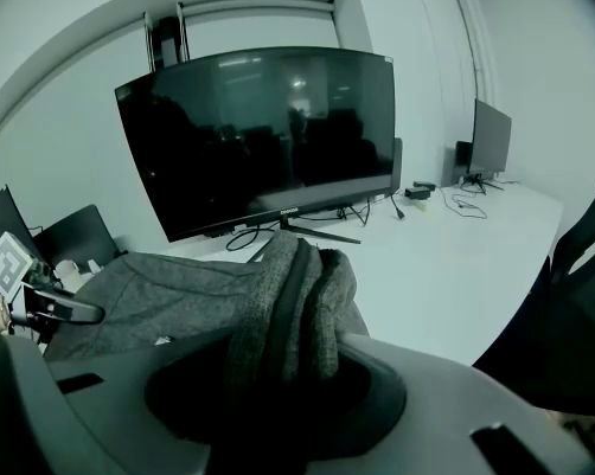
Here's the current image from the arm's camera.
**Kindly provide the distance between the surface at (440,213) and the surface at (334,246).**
43.3 centimetres.

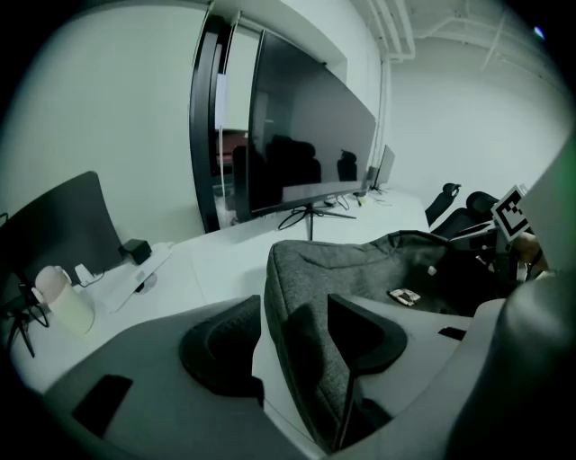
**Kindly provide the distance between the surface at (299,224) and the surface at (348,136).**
34.8 centimetres.

